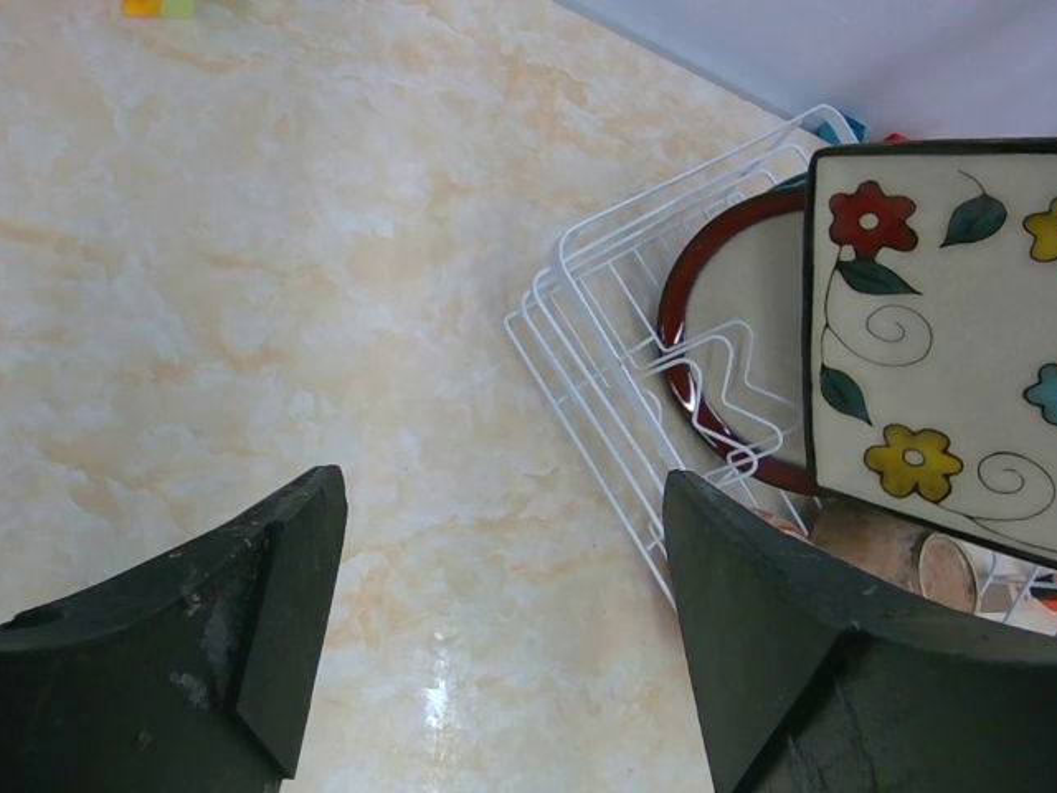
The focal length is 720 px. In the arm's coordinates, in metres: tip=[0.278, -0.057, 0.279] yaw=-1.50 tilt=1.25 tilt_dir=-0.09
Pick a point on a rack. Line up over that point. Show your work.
Rack: pixel (582, 331)
Going straight down, the gripper lands at: (271, 586)
Error right in the picture ~ 0.194 m
Error up in the picture ~ 0.185 m
Picture right, in the arm's axes = (cos(yaw), sin(yaw)) = (cos(-1.50), sin(-1.50)) = (0.071, -0.997)
Picture up, in the arm's axes = (-sin(yaw), cos(yaw)) = (0.997, 0.071)
Move = error right * picture right + error up * picture up = 0.194 * (0.071, -0.997) + 0.185 * (0.997, 0.071) = (0.198, -0.180) m
New position = tip + move = (0.278, -0.057) + (0.198, -0.180) = (0.476, -0.237) m
Length of the move = sqrt(0.198**2 + (-0.180)**2) = 0.268 m
Lined up before the move (within 0.02 m)? 0.268 >= 0.02, so no
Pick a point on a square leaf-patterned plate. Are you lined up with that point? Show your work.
Square leaf-patterned plate: pixel (995, 256)
Going straight down, the gripper lands at: (271, 586)
Error right in the picture ~ 0.260 m
Error up in the picture ~ 0.138 m
Picture right, in the arm's axes = (cos(yaw), sin(yaw)) = (cos(-1.50), sin(-1.50)) = (0.071, -0.997)
Picture up, in the arm's axes = (-sin(yaw), cos(yaw)) = (0.997, 0.071)
Move = error right * picture right + error up * picture up = 0.260 * (0.071, -0.997) + 0.138 * (0.997, 0.071) = (0.156, -0.249) m
New position = tip + move = (0.278, -0.057) + (0.156, -0.249) = (0.434, -0.306) m
Length of the move = sqrt(0.156**2 + (-0.249)**2) = 0.294 m
Lined up (within 0.02 m)? 0.294 >= 0.02, so no
